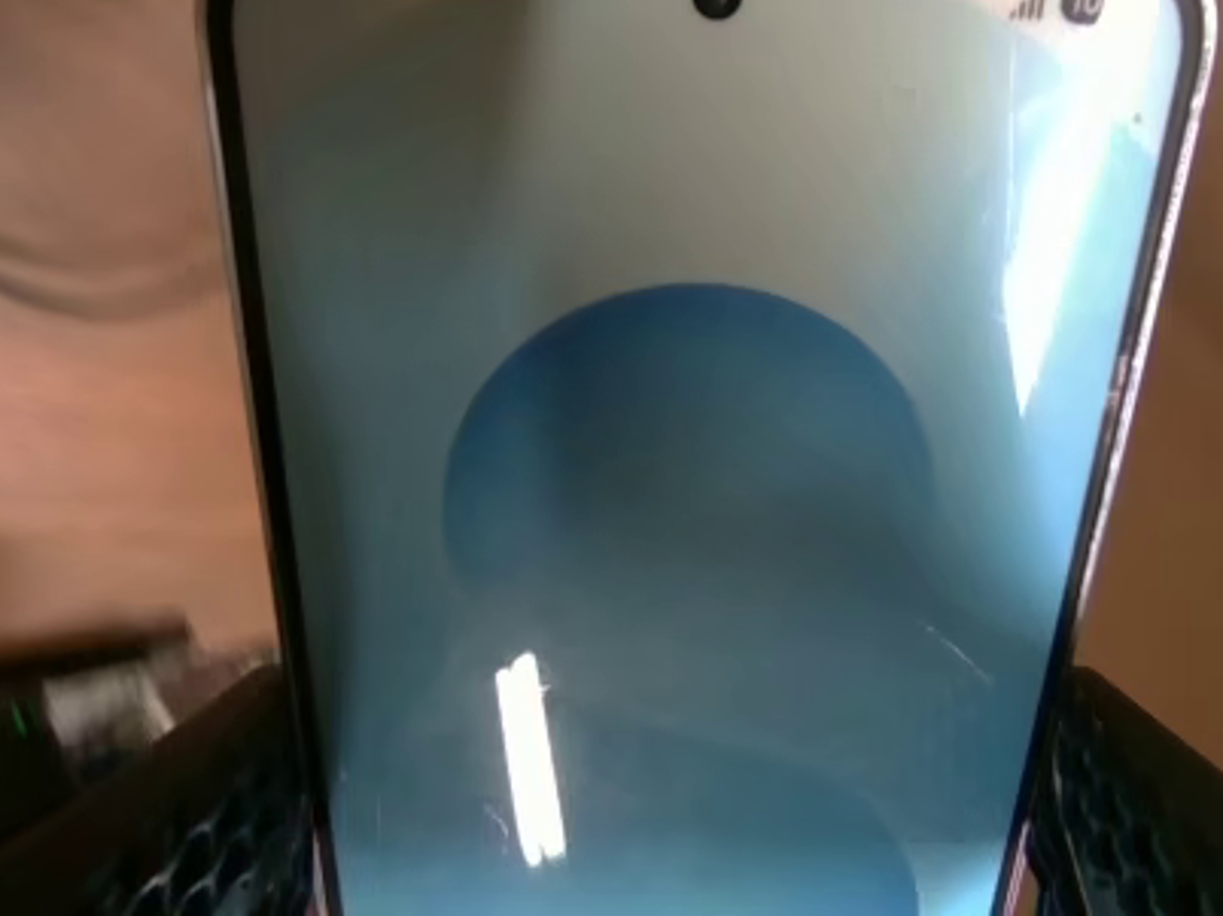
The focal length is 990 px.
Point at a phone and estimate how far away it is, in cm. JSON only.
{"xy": [704, 174], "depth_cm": 7.2}
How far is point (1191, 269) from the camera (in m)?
0.827
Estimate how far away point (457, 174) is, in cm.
7.1
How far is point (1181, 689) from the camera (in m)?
0.865
